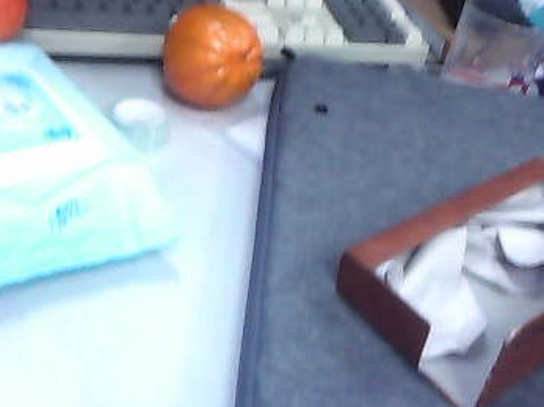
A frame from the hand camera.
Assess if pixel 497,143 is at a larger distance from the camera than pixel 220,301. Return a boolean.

true

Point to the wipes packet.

0,162

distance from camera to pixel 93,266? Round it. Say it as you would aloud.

thirty-nine centimetres

